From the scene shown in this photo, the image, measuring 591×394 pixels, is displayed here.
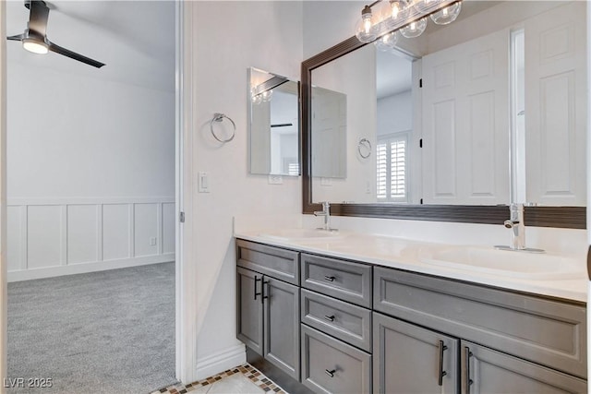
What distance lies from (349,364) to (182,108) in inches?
60.1

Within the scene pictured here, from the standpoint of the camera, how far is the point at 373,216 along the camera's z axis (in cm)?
191

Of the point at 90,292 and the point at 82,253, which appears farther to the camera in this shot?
the point at 82,253

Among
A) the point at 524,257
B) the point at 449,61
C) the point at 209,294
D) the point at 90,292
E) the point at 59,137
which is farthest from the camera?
the point at 59,137

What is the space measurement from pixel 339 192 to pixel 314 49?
3.40 ft

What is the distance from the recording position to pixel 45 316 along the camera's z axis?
266 centimetres

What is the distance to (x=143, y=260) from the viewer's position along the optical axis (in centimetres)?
468

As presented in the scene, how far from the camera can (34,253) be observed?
12.7ft

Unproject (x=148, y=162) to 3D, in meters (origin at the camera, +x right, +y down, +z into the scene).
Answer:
(-2.23, -0.52, 4.81)

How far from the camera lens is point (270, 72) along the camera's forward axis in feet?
7.12

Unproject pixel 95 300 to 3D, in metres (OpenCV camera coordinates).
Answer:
(-1.93, 1.00, 3.07)

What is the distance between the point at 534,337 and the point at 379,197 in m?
1.14

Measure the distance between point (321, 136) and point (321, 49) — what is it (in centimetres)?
60

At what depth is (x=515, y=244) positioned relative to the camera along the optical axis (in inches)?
49.1

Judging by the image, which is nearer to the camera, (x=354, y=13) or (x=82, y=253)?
(x=354, y=13)

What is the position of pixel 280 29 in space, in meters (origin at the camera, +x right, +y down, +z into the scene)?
(-0.11, -1.17, 2.22)

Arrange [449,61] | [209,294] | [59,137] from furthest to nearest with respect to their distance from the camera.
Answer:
[59,137] → [209,294] → [449,61]

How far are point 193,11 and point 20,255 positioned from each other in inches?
148

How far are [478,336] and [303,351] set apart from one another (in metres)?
0.83

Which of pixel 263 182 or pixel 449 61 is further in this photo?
pixel 263 182

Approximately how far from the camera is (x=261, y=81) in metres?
2.12

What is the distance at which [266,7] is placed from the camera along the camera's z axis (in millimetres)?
2160

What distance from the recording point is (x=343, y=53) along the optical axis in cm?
206
